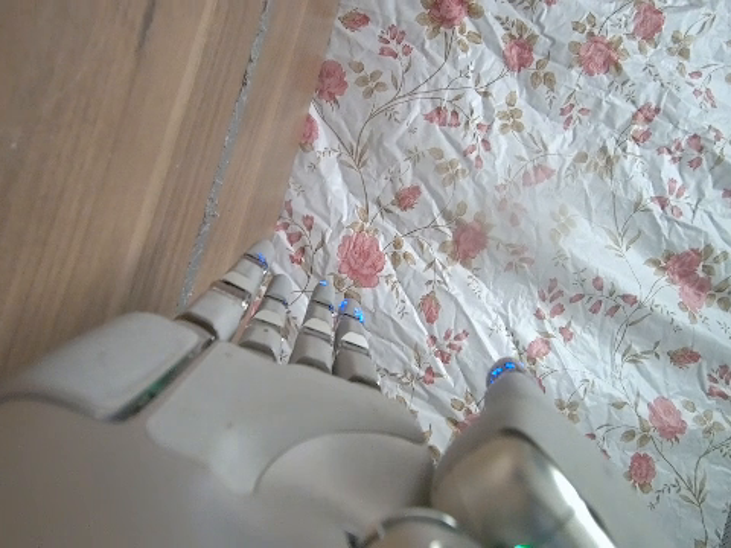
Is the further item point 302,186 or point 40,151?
point 302,186

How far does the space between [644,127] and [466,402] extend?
49.8 centimetres

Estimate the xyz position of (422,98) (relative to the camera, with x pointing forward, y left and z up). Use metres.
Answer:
(0.559, -0.088, 0.259)

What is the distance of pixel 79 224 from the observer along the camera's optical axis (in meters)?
0.137

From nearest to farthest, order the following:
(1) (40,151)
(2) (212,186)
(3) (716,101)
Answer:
(1) (40,151), (2) (212,186), (3) (716,101)

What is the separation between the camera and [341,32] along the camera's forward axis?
559 mm

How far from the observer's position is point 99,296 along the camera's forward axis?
16.0cm

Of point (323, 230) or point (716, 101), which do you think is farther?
point (716, 101)

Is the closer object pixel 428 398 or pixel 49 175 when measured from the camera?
pixel 49 175

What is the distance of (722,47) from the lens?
2.006ft

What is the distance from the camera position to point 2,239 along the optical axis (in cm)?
10.6

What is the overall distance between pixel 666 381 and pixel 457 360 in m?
0.357

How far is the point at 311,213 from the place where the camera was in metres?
0.541

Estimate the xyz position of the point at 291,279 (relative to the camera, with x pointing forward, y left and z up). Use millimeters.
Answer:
(533, 120, -8)

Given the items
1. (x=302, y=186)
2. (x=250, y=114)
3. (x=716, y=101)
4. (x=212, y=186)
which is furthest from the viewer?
(x=716, y=101)

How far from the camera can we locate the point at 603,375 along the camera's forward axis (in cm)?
58.2

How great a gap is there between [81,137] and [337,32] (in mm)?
536

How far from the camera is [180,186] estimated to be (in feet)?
0.694

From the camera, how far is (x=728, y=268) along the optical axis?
1.965 ft

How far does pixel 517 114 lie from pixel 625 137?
17.6 cm

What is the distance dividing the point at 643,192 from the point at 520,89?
0.832 ft

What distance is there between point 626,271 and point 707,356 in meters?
0.187

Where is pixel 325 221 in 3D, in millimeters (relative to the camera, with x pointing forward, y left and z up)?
(544, 67, 77)
